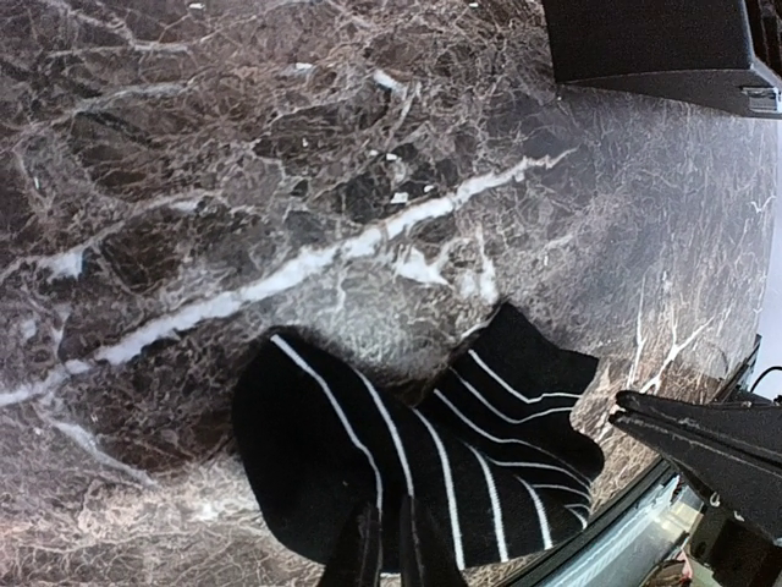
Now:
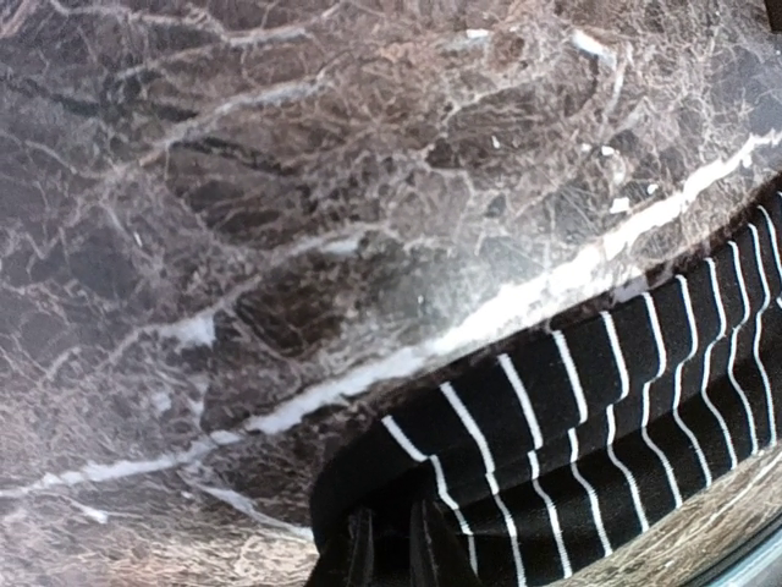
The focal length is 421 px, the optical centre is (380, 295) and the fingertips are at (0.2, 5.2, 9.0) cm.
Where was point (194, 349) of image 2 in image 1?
[63, 280]
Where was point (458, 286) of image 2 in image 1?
[268, 246]
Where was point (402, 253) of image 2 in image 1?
[228, 216]
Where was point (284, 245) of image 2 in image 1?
[144, 200]
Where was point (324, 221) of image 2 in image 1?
[175, 185]
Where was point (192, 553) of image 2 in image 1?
[39, 504]
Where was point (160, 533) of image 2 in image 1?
[10, 480]
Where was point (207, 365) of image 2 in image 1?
[71, 295]
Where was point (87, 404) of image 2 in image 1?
out of view
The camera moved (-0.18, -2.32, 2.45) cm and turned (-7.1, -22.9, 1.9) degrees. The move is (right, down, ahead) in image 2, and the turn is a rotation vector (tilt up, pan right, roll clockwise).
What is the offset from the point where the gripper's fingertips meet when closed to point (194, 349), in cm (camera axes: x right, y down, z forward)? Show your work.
Match in image 1: (63, 280)
Lens distortion: large, but it mostly cancels out here
Corrected for the turn = (63, 280) rotated by (7.1, 22.9, -1.9) degrees = (272, 240)
Shift in y = 240 - 349 = -109 px
Pixels from centre = 240 - 295 = -55 px
Depth = (focal length * move down - pixels from centre * move ahead) / shift = (421 * (-2.32) - (-55) * 2.45) / (-109) = (-976.72 - (-134.75)) / (-109) = -841.97 / (-109) = 7.7 cm
Right of the camera ~ -3.7 cm
Down from the camera ~ 1.1 cm
Offset = (right, down, depth) - fingertips = (-3.7, 1.1, 7.7) - (0.2, 5.2, 9.0) = (-3.9, -4.1, -1.3) cm
Between the fingers? no
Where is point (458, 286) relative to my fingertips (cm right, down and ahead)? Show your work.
Match in image 1: (268, 246)
Lens distortion: small
Corrected for the turn = (268, 246) rotated by (7.1, 22.9, -1.9) degrees = (436, 194)
Shift in y = 194 - 286 = -92 px
Pixels from centre = 194 - 295 = -101 px
Depth = (focal length * move down - pixels from centre * move ahead) / shift = (421 * (-2.32) - (-101) * 2.45) / (-92) = (-976.72 - (-247.45)) / (-92) = -729.27 / (-92) = 7.9 cm
Right of the camera = (x - centre x) * depth / focal length = (458 - 380) * 7.9 / 421 = 1.5 cm
Down from the camera = (y - centre y) * depth / focal length = (286 - 295) * 7.9 / 421 = -0.2 cm
Offset = (right, down, depth) - fingertips = (1.5, -0.2, 7.9) - (0.2, 5.2, 9.0) = (1.3, -5.4, -1.1) cm
Between the fingers? no
